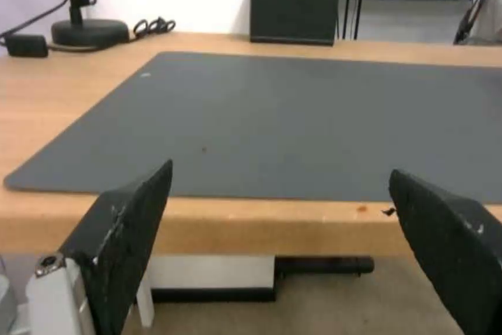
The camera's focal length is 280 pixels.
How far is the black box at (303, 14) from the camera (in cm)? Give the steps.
Real size: about 20.2 cm
Edges: (250, 12), (336, 16)
Apparent size = sqrt((336 - 250)^2 + (16 - 12)^2) = 86 px
Distance = focal length * real size / apparent size = 280 * 20.2 / 86 = 65.8 cm
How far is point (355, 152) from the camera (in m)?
0.27
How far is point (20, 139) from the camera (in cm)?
25.8
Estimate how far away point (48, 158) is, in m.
0.23
